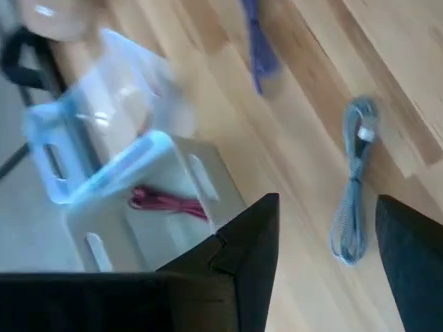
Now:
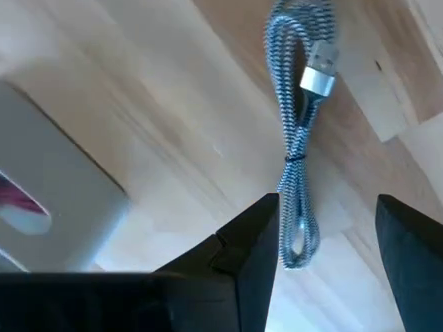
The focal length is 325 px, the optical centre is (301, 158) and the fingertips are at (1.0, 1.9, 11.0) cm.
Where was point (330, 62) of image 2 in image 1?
[373, 125]
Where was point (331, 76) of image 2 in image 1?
[374, 134]
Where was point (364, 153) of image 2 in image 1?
[395, 186]
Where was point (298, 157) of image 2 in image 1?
[356, 179]
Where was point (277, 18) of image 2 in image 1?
[349, 107]
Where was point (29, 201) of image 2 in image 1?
[199, 210]
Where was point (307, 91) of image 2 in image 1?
[361, 140]
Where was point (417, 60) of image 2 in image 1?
[421, 132]
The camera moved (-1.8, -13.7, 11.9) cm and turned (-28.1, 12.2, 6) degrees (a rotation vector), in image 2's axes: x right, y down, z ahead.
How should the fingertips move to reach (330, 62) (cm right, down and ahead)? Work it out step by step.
Same point in image 1: (373, 125)
Lens distortion: small
Without the rotation = (373, 125) rotated by (28.1, -12.2, -6) degrees = (294, -63)
Disparity in y = -63 - 62 = -125 px
Pixels from centre = -63 - 158 = -221 px
Depth = (focal length * move down - pixels from centre * move ahead) / disparity = (325 * (-13.7) - (-221) * 11.9) / (-125) = (-4452.5 - (-2629.9)) / (-125) = -1822.6 / (-125) = 14.6 cm
Right of the camera = (x - centre x) * depth / focal length = (330 - 301) * 14.6 / 325 = 1.3 cm
Down from the camera = (y - centre y) * depth / focal length = (62 - 158) * 14.6 / 325 = -4.3 cm
Offset = (right, down, depth) - fingertips = (1.3, -4.3, 14.6) - (1.0, 1.9, 11.0) = (0.3, -6.2, 3.6) cm
Between the fingers? no
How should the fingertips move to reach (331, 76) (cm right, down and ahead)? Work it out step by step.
Same point in image 1: (374, 134)
Lens distortion: small
Without the rotation = (374, 134) rotated by (28.1, -12.2, -6) degrees = (296, -50)
Disparity in y = -50 - 76 = -126 px
Pixels from centre = -50 - 158 = -208 px
Depth = (focal length * move down - pixels from centre * move ahead) / disparity = (325 * (-13.7) - (-208) * 11.9) / (-126) = (-4452.5 - (-2475.2)) / (-126) = -1977.3 / (-126) = 15.7 cm
Right of the camera = (x - centre x) * depth / focal length = (331 - 301) * 15.7 / 325 = 1.4 cm
Down from the camera = (y - centre y) * depth / focal length = (76 - 158) * 15.7 / 325 = -4.0 cm
Offset = (right, down, depth) - fingertips = (1.4, -4.0, 15.7) - (1.0, 1.9, 11.0) = (0.4, -5.9, 4.7) cm
Between the fingers? no
